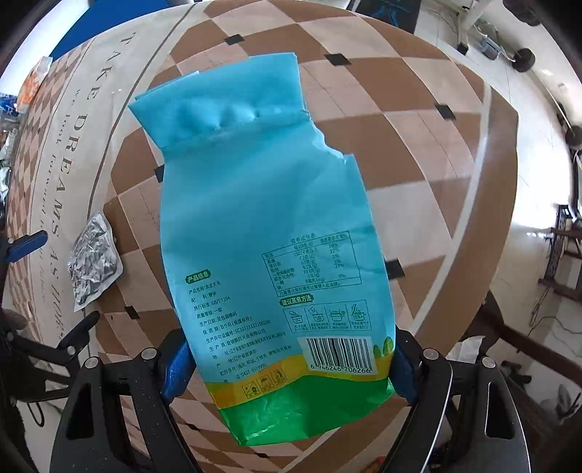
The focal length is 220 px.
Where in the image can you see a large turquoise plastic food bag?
(269, 233)

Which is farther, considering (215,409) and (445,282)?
(215,409)

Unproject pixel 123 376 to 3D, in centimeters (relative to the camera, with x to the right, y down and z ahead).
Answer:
(-6.3, 4.9, 5.8)

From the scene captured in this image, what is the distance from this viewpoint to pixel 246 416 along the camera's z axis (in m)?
0.087

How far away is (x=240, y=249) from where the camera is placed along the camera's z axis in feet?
0.297

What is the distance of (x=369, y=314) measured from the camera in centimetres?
8.2

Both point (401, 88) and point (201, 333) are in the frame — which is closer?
point (201, 333)

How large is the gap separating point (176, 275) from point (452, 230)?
19.0 cm

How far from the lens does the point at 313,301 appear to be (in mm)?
89

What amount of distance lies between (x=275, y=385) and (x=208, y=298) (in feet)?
0.169

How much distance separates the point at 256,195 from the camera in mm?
89

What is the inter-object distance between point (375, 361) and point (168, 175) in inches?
4.88

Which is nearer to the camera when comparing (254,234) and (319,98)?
(254,234)

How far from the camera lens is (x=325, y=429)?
9.2cm

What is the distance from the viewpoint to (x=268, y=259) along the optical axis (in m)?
0.091

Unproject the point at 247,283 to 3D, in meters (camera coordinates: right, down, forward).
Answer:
(-0.017, 0.015, 0.092)

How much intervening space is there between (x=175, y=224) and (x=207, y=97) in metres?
0.058

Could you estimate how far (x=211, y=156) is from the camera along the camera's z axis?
0.294ft
